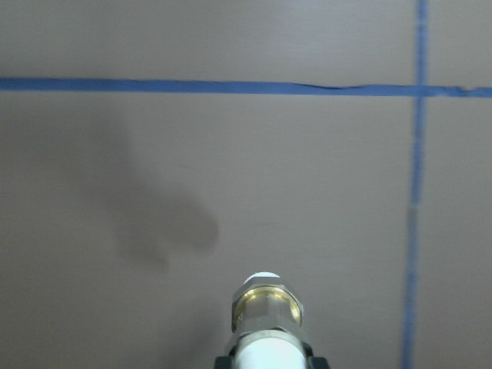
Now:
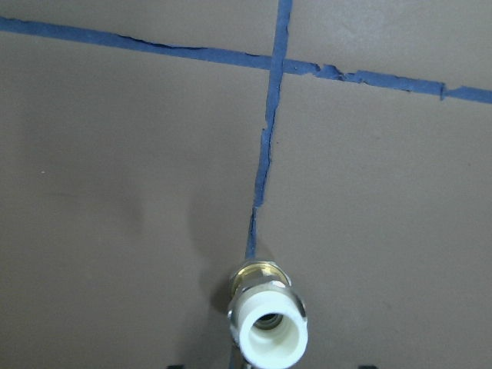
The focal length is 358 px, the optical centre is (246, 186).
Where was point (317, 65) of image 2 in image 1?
[444, 88]
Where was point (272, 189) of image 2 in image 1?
[422, 190]
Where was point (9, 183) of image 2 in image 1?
[224, 219]
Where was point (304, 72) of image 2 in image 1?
[436, 95]
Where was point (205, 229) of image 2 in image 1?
[378, 229]
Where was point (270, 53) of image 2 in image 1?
[412, 83]
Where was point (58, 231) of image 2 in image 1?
[268, 252]
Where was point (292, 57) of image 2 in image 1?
[427, 83]
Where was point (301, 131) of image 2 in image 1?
[439, 141]
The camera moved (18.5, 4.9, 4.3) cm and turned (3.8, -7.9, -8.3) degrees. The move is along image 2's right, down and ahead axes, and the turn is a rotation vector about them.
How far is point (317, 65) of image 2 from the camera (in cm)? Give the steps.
In image 1: (444, 88)
Lens distortion: small
Without the rotation = (444, 88) rotated by (-3.8, 7.9, 8.3) degrees = (523, 141)
Shift in x = 523 - 317 = 206 px
Pixels from centre = 523 - 246 = 277 px
Depth = (focal length * move right - pixels from centre * move ahead) / shift = (358 * 18.5 - 277 * 4.3) / 206 = (6623 - 1191.1) / 206 = 5431.9 / 206 = 26.4 cm
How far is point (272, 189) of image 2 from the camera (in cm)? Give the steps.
In image 1: (422, 190)
Lens distortion: small
Without the rotation = (422, 190) rotated by (-3.8, 7.9, 8.3) degrees = (485, 247)
Shift in x = 485 - 272 = 213 px
Pixels from centre = 485 - 246 = 239 px
Depth = (focal length * move right - pixels from centre * move ahead) / shift = (358 * 18.5 - 239 * 4.3) / 213 = (6623 - 1027.7) / 213 = 5595.3 / 213 = 26.3 cm
